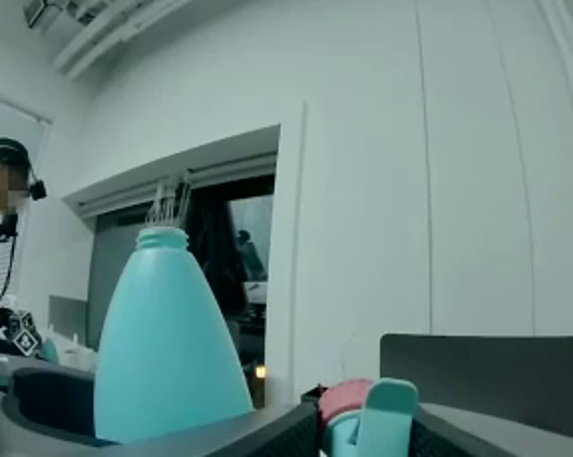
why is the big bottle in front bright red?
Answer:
it's not red, it's teal
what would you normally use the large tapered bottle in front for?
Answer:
it's normally used for holding a liquid.
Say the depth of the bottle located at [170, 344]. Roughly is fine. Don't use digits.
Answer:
thirteen centimetres
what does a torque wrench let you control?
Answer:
it lets you control how tightly a bolt or nut is turned.
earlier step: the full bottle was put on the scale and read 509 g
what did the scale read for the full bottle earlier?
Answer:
the scale read 509 g.
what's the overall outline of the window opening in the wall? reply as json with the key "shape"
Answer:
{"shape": "rectangular"}
